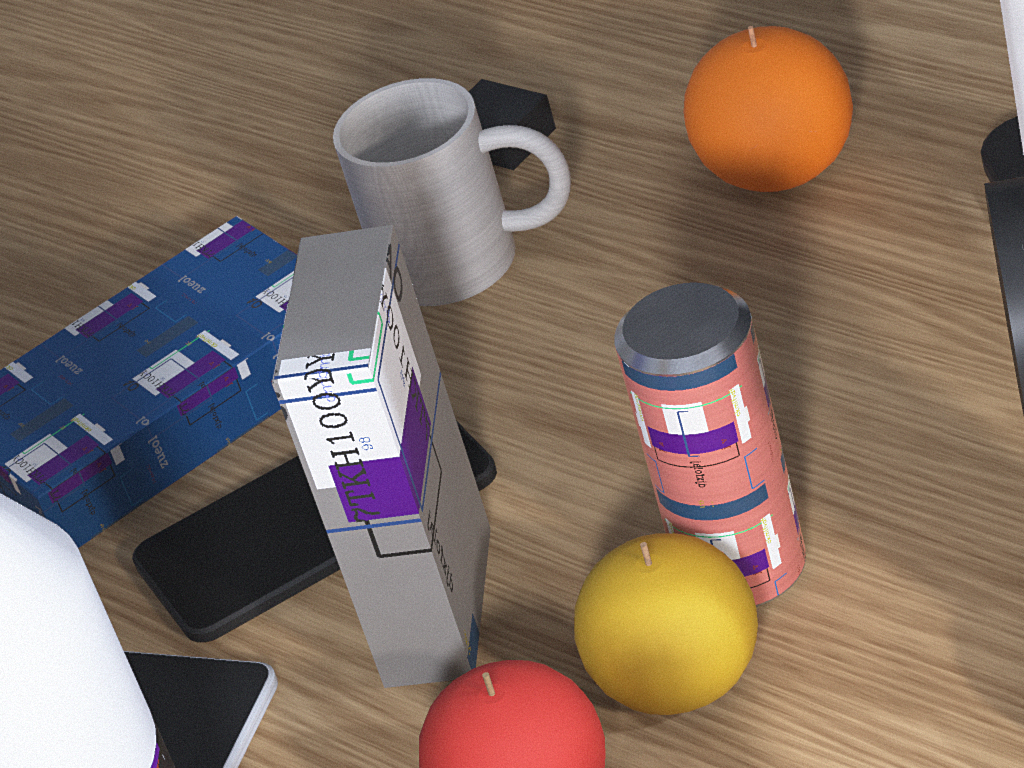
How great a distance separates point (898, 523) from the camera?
1227mm

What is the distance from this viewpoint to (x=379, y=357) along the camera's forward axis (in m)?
1.128

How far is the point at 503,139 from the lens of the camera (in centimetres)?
137.5

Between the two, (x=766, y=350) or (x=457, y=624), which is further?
(x=766, y=350)

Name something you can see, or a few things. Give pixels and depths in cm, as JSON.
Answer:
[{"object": "mug", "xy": [441, 184], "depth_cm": 136.7}, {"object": "box", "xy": [384, 455], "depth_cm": 113.8}]

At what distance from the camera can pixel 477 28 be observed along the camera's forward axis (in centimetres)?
158.2

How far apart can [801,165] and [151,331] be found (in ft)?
1.009

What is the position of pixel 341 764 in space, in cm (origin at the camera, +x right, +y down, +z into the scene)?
(-6.8, 15.1, 119.6)

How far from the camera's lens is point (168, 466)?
4.419ft

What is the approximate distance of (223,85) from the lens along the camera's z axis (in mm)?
1597

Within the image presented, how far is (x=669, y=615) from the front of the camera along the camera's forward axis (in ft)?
3.714

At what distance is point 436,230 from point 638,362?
0.268 meters

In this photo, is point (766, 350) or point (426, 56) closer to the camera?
point (766, 350)

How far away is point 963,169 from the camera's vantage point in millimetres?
1395

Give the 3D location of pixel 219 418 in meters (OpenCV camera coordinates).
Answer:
(-0.132, 0.016, 1.354)

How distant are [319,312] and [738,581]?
19.0 centimetres

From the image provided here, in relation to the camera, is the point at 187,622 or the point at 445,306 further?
the point at 445,306

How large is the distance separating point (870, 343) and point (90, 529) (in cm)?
35.4
